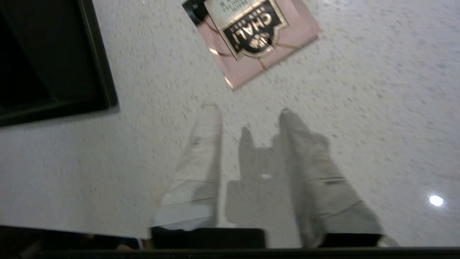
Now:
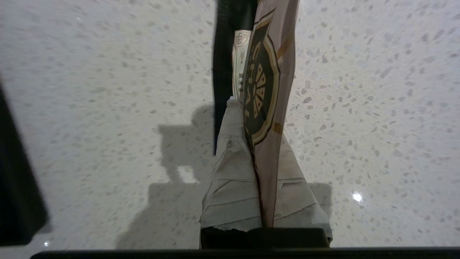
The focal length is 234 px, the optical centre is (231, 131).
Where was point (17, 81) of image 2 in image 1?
[104, 19]
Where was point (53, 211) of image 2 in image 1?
[121, 101]
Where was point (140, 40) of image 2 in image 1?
out of view
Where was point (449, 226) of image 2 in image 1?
[376, 97]
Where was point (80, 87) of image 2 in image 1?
[134, 18]
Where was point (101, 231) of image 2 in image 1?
[145, 113]
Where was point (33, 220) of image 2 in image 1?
[110, 100]
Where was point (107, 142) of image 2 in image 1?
[148, 52]
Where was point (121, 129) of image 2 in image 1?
[155, 42]
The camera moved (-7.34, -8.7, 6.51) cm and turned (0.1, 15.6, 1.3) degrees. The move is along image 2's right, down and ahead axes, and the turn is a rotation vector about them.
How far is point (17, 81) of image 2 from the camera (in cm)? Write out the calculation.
Same point in image 1: (104, 19)
Lens distortion: small
Corrected for the turn = (104, 19) rotated by (-0.1, -15.6, -1.3) degrees = (1, -1)
Disparity in y = -1 - 81 = -82 px
Pixels from centre = -1 - 131 = -132 px
Depth = (focal length · move down - pixels from centre · move ahead) / disparity = (234 · (-8.7) - (-132) · 6.51) / (-82) = (-2035.8 - (-859.32)) / (-82) = -1176.48 / (-82) = 14.3 cm
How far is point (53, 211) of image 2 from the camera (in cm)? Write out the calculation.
Same point in image 1: (121, 101)
Lens distortion: small
Corrected for the turn = (121, 101) rotated by (-0.1, -15.6, -1.3) degrees = (28, 99)
Disparity in y = 99 - 211 = -112 px
Pixels from centre = 99 - 131 = -32 px
Depth = (focal length · move down - pixels from centre · move ahead) / disparity = (234 · (-8.7) - (-32) · 6.51) / (-112) = (-2035.8 - (-208.32)) / (-112) = -1827.48 / (-112) = 16.3 cm
